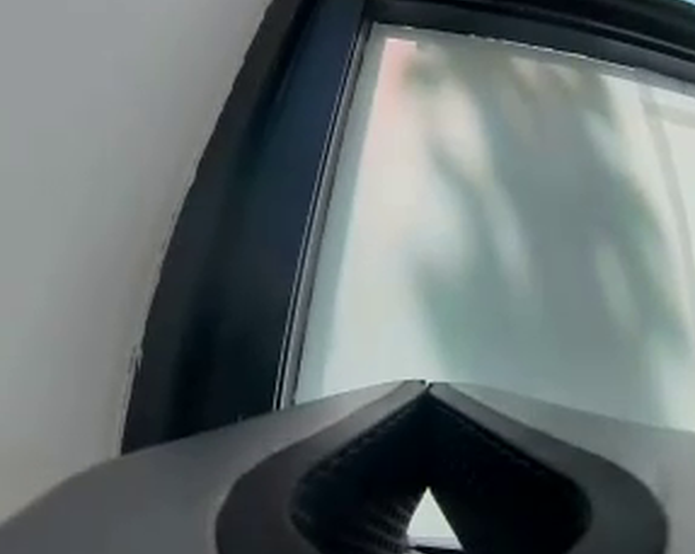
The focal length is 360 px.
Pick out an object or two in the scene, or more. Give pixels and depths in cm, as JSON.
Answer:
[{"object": "pane", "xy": [584, 238], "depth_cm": 32.8}]

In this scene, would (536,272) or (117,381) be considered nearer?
(117,381)

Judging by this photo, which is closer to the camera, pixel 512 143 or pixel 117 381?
pixel 117 381

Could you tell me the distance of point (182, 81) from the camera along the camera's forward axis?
0.786 feet

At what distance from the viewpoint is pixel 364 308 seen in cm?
33.5

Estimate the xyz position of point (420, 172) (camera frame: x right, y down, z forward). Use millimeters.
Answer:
(74, -107, 361)

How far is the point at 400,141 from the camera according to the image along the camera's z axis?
0.372 metres

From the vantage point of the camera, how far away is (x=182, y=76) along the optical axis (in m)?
0.238

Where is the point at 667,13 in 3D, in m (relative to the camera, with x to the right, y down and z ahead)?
(0.398, -0.322, 0.271)

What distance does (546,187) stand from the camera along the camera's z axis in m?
0.344

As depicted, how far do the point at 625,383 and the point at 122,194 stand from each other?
1.447 feet

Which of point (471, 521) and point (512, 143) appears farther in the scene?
point (512, 143)

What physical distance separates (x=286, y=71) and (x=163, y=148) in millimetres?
143

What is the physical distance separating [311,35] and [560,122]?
0.305 meters

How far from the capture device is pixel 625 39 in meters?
0.299

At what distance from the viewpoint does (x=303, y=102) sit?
292 millimetres

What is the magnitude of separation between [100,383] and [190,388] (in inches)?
2.20

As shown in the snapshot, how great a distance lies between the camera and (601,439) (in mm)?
67
